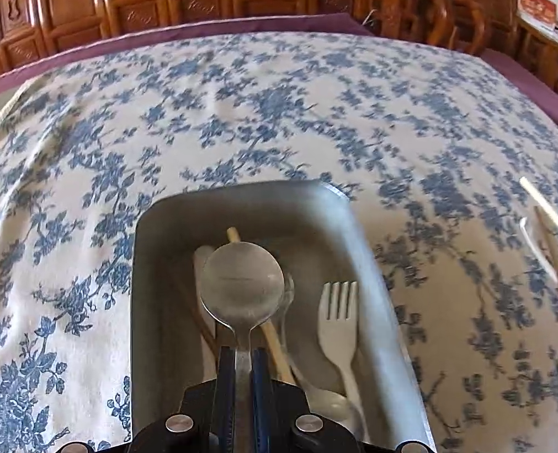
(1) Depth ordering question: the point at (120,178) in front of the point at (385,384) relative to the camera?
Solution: No.
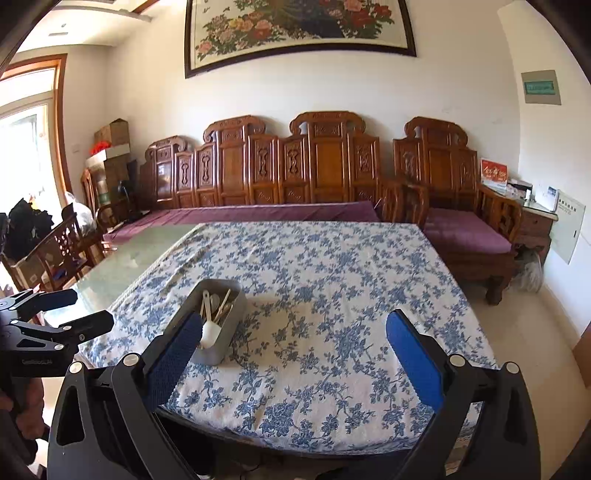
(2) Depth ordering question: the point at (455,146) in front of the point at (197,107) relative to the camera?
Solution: Yes.
